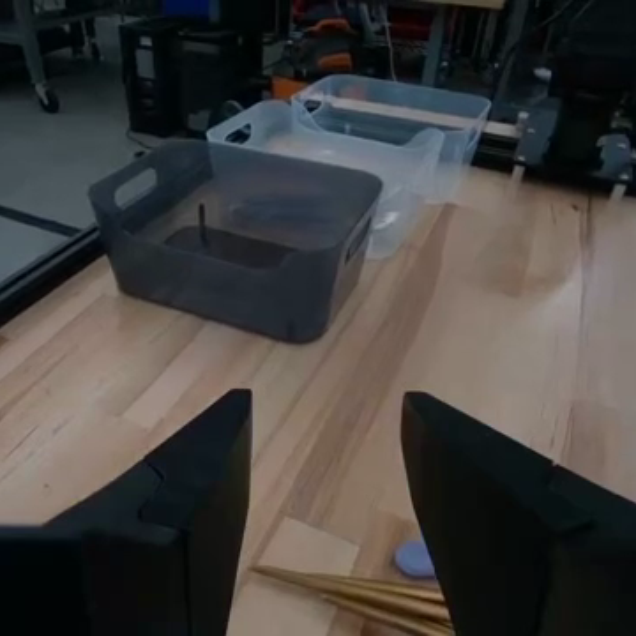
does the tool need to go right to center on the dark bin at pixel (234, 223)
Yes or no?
no
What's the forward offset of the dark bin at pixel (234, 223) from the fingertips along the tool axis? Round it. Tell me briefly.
Roughly 43 cm ahead of the tips.
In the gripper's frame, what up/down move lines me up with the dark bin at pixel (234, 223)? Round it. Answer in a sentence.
The gripper should go 4 cm down.
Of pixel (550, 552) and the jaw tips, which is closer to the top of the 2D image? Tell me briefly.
The jaw tips are nearer the top of the 2D image than pixel (550, 552).
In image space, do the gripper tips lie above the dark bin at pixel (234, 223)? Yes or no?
No.
